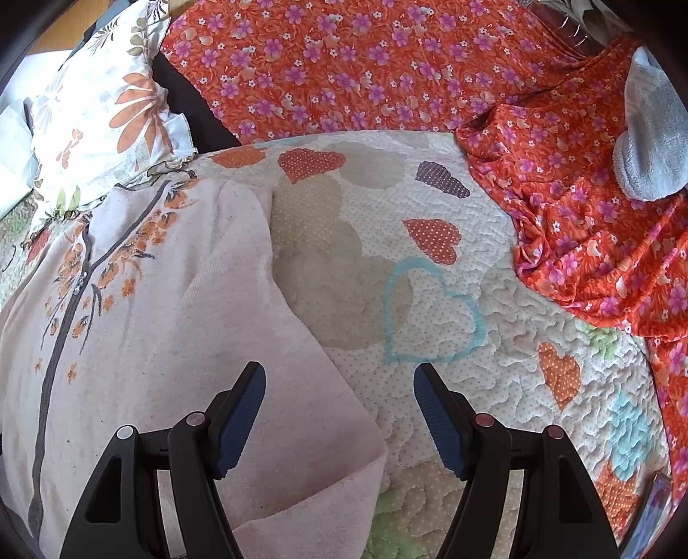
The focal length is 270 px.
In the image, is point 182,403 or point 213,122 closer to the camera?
point 182,403

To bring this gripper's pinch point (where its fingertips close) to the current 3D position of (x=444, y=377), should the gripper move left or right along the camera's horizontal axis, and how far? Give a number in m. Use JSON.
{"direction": "right", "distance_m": 0.070}

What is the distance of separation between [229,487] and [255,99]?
49.3 cm

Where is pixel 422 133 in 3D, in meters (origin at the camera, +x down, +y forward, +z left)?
(-0.286, 0.384, -0.146)

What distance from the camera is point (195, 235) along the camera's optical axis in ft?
0.691

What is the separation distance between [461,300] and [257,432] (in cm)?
17.7

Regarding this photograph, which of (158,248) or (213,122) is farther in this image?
(213,122)

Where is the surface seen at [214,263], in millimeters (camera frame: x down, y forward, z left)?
(-24, 181, 93)

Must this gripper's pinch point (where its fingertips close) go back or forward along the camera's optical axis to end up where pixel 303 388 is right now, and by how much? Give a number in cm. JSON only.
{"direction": "forward", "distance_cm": 2.7}

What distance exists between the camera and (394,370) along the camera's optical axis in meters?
0.167

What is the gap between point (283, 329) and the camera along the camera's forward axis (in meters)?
0.179

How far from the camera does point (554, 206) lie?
230mm

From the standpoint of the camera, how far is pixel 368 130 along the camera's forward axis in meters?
0.397

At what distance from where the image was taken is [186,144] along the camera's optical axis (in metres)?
0.334

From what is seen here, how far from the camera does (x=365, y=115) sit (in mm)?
373

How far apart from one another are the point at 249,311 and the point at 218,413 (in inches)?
4.25

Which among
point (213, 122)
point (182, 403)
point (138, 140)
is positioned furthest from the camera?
point (213, 122)

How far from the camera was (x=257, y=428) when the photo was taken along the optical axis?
138 mm

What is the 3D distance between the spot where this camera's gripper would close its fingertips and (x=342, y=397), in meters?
0.035

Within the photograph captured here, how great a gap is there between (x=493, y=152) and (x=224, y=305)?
0.388 metres

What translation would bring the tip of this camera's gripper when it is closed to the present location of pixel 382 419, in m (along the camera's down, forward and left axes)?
(0.039, 0.018, -0.025)

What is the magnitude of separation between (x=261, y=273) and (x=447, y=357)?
0.150 m

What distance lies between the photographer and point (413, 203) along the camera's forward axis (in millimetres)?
261

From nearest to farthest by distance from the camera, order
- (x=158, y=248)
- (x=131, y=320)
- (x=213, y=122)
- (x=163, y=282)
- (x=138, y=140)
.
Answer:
(x=131, y=320) → (x=163, y=282) → (x=158, y=248) → (x=138, y=140) → (x=213, y=122)

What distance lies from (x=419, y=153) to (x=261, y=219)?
26.5 centimetres

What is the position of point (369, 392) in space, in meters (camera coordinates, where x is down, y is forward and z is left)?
(0.061, 0.158, -0.019)

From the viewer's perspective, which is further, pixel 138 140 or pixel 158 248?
pixel 138 140
